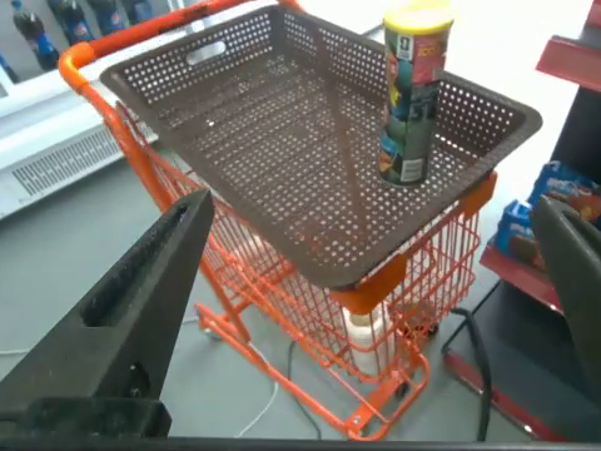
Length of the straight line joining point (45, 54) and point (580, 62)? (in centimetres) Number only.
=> 162.7
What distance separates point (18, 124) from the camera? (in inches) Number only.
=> 59.8
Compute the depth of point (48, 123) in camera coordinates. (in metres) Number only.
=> 1.535
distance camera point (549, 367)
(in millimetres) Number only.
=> 982
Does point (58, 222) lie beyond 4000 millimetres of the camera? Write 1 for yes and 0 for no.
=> 0
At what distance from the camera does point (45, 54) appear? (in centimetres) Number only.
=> 149.0
